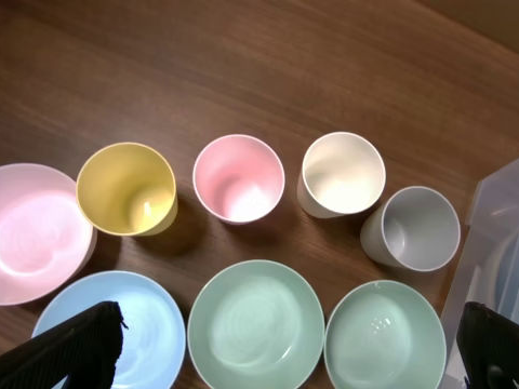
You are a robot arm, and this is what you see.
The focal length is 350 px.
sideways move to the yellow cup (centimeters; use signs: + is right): -16.4
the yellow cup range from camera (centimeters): 34.9
